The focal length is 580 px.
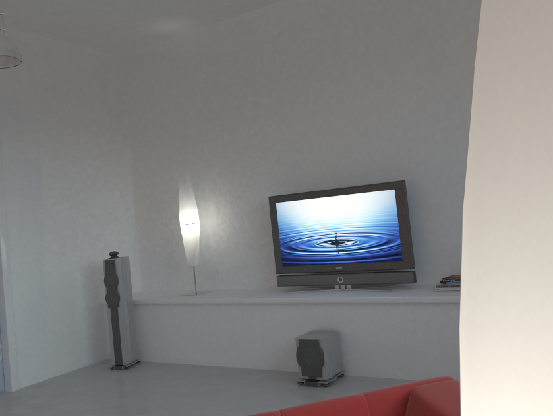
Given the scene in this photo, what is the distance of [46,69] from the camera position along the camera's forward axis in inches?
239

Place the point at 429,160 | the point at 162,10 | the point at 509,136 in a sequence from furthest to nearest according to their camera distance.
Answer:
the point at 162,10 > the point at 429,160 > the point at 509,136

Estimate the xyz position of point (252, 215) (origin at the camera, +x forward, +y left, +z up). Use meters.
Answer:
(6.08, 0.25, -0.08)

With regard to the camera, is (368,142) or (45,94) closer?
(368,142)

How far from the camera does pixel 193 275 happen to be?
6.54m

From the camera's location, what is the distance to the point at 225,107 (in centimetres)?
621

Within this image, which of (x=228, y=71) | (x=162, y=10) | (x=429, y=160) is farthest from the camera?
(x=228, y=71)

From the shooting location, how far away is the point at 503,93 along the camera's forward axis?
1.09ft

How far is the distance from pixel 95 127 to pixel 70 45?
3.08 feet

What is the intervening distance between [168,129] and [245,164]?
1149mm

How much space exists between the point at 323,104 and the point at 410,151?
0.98 m

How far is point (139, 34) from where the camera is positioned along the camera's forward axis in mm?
6329

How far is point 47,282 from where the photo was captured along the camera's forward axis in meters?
5.87

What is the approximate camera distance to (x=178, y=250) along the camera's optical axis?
664 centimetres

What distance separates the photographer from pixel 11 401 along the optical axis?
202 inches

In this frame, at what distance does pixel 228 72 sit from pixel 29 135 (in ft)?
6.98

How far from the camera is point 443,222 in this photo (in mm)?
5041

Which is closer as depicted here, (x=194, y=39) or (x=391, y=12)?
(x=391, y=12)

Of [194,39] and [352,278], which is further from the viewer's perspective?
[194,39]

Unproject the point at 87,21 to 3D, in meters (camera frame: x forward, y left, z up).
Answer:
(5.77, 1.90, 1.87)

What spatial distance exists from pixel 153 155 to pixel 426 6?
11.2 ft

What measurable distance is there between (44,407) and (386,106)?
390 cm

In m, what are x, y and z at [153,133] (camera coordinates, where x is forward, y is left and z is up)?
(6.77, 1.43, 0.87)
